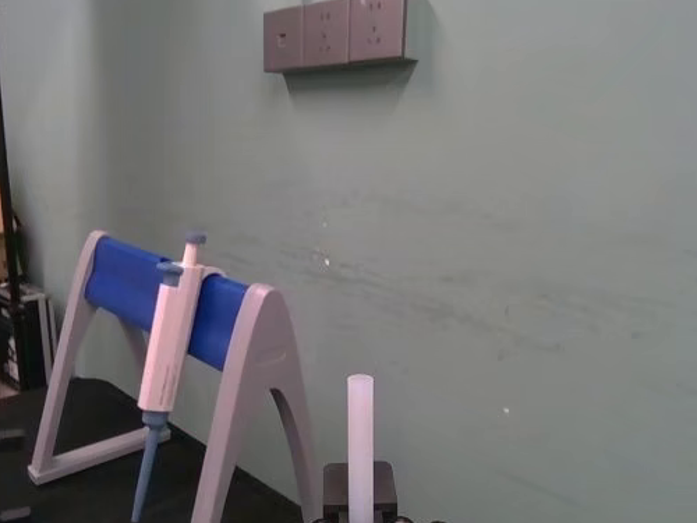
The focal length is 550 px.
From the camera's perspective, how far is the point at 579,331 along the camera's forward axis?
24.68 inches

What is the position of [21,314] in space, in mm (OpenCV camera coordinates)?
(-645, 104, 1045)

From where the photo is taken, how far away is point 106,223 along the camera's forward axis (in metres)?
1.311

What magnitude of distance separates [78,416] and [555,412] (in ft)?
2.025

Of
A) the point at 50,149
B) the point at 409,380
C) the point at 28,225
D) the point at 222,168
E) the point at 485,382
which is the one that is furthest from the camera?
the point at 28,225

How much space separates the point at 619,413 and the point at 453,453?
23.4 centimetres

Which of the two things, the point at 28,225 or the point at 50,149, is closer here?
the point at 50,149

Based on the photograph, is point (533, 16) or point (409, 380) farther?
point (409, 380)

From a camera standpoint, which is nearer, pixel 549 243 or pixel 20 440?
pixel 20 440

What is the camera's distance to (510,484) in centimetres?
70.6

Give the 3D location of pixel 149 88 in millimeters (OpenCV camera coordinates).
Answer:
(-407, -354, 1115)

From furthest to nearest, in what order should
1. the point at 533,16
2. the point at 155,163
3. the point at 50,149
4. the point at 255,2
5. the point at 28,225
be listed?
the point at 28,225, the point at 50,149, the point at 155,163, the point at 255,2, the point at 533,16

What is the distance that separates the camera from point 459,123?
0.689 metres

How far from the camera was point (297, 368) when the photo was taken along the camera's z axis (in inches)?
17.11

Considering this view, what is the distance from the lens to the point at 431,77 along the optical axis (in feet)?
2.319

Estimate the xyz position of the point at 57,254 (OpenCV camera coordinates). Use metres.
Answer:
(-0.828, -0.020, 1.523)

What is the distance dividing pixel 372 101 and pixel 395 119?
1.82 inches

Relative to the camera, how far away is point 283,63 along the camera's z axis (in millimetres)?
816

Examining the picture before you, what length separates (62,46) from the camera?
133.5cm

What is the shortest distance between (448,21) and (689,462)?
0.562 m

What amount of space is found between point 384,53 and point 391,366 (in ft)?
1.410

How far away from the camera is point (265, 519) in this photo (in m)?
0.550

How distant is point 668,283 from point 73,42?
134.7 cm
